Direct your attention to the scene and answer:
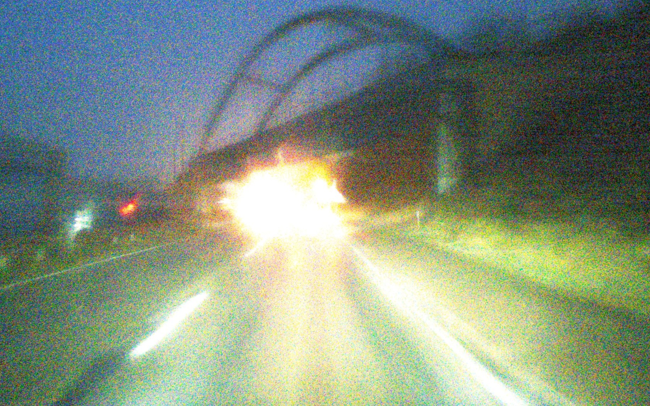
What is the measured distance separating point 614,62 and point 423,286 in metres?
16.8

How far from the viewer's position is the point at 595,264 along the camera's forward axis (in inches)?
428

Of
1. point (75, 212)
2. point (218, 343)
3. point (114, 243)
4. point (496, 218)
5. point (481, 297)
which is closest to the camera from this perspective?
point (218, 343)

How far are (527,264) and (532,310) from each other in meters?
5.19

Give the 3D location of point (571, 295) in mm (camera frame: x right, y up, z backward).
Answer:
(3779, -1351, -9543)

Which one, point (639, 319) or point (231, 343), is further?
point (639, 319)

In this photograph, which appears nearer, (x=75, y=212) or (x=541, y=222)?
(x=541, y=222)

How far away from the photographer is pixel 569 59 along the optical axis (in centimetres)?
2512

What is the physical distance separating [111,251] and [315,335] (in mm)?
13150

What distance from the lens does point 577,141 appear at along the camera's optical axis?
1820 centimetres

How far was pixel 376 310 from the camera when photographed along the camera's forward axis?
30.4ft

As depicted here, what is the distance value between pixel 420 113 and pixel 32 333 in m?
31.3

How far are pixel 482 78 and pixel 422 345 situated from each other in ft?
78.6

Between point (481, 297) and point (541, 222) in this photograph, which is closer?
point (481, 297)

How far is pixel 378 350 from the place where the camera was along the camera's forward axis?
6.70m

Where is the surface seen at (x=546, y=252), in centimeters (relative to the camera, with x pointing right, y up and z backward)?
(467, -101, -1309)

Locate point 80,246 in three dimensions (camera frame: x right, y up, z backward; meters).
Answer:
(-6.67, -1.12, -16.86)

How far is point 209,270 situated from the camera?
48.3 ft

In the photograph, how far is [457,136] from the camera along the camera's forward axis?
29.0 meters

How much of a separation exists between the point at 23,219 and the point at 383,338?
5988 centimetres

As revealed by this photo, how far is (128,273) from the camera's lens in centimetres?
1407

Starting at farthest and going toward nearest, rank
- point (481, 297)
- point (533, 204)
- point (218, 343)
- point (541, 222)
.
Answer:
point (533, 204) > point (541, 222) > point (481, 297) > point (218, 343)

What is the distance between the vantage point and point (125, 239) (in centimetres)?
2400
